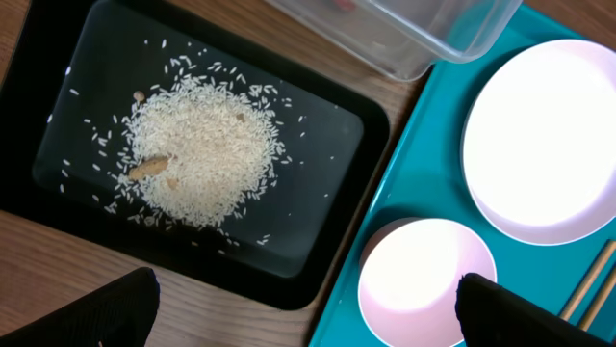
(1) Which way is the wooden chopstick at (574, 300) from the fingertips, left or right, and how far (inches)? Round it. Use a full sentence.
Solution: Taken left-right from the claw, the wooden chopstick at (574, 300) is located 11 inches to the right.
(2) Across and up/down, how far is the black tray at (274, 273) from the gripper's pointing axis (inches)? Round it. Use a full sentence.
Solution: In the gripper's frame, pointing the fingers straight at the black tray at (274, 273) calls for a shift of 1 inch to the left and 5 inches down.
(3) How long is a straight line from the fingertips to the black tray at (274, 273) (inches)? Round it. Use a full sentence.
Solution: Measured at the fingertips, my distance to the black tray is 8 inches.
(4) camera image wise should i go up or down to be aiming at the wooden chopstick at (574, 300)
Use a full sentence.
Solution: Judging by the wrist camera, the tool tip reaches alignment with the wooden chopstick at (574, 300) by moving down.
